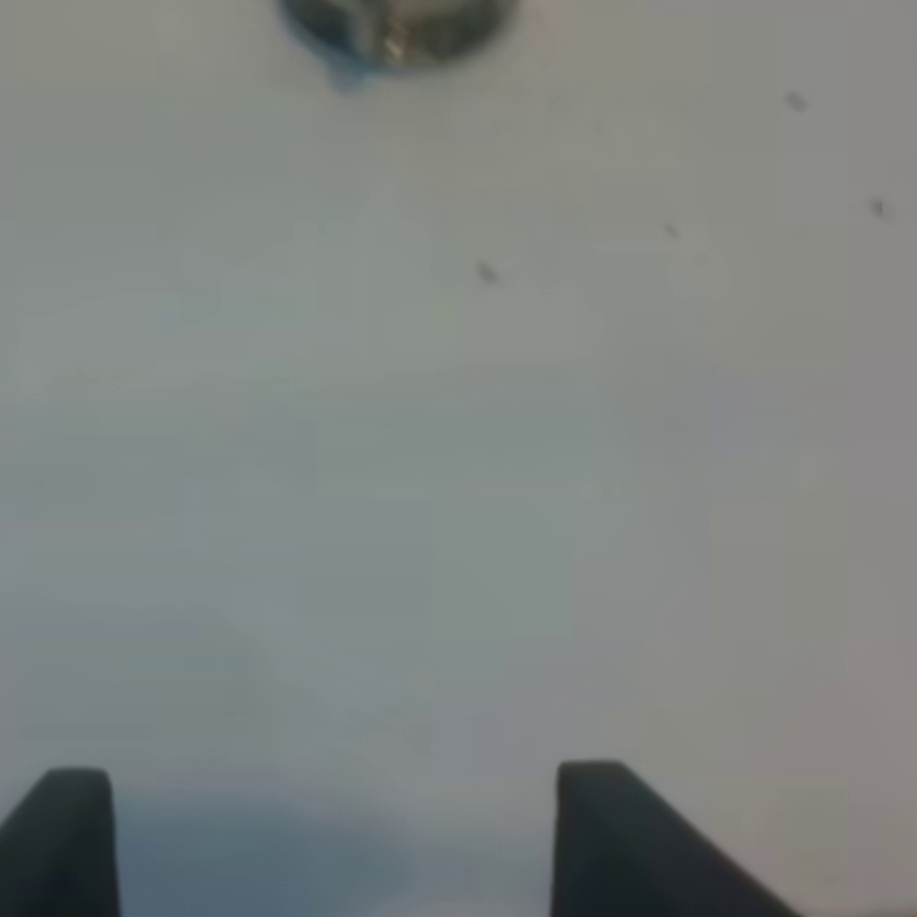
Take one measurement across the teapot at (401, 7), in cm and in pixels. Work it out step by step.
Actual size ~ 8.8 cm
Edge pixels: (284, 7), (509, 7)
Apparent size = 509 - 284 = 225 px
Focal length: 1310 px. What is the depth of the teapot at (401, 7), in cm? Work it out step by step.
Distance from the camera = focal length * actual size / apparent size = 1310 * 8.8 / 225 = 51.2 cm
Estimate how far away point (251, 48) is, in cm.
51.4
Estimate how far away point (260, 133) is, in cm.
49.1
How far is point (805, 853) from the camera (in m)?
0.379
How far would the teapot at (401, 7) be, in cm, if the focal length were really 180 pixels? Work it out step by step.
Distance from the camera = focal length * actual size / apparent size = 180 * 8.8 / 225 = 7.0 cm
